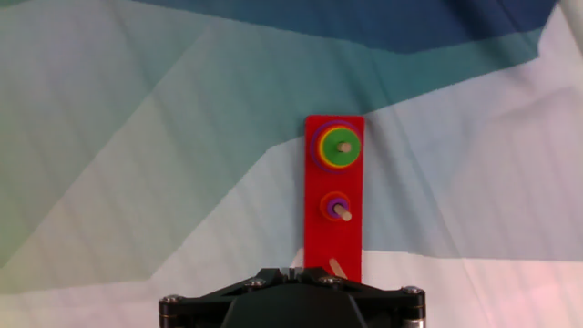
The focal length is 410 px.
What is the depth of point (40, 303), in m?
0.404
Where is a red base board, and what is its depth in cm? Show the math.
Location: (332, 238)
Edges: (334, 116), (334, 258)
Size in pixels = 258 − 116 = 142 px
Real size ≈ 14.4 cm
Depth = focal length × real size ÷ size in pixels = 410 × 14.4 ÷ 142 = 41.6 cm
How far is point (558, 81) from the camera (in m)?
0.438
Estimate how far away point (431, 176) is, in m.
0.433
